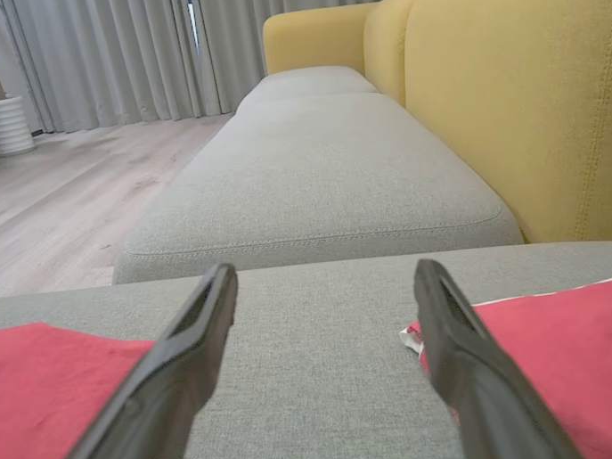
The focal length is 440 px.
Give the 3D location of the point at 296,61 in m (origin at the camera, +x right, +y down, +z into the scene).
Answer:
(-0.057, -1.003, 2.641)

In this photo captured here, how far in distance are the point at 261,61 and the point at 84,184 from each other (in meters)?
1.853

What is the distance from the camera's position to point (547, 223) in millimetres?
549

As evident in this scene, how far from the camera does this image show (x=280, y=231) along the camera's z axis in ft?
1.847

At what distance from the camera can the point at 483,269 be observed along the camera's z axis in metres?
0.372

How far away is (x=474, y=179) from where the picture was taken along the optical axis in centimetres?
64.7

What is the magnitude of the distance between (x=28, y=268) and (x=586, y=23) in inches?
58.73

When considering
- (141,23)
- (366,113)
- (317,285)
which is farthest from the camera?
(141,23)

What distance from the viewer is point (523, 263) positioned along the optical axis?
37.8cm

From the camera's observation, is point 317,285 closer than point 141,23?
Yes

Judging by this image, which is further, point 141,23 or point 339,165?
point 141,23

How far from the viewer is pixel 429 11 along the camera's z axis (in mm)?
1101

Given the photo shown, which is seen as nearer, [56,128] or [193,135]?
[193,135]

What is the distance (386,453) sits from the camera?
206 mm

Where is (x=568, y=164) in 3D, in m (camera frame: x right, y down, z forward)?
(0.307, -0.076, 0.503)

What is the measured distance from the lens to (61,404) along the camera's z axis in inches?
8.54

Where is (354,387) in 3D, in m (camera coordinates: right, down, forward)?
(0.028, 0.090, 0.247)

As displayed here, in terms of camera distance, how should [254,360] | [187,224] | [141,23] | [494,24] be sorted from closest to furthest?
[254,360] → [187,224] → [494,24] → [141,23]

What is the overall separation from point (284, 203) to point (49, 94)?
148.14 inches

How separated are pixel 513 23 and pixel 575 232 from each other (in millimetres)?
306

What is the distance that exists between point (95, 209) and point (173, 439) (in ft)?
6.255

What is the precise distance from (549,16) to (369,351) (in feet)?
1.563

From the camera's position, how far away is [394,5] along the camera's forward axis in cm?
160.1
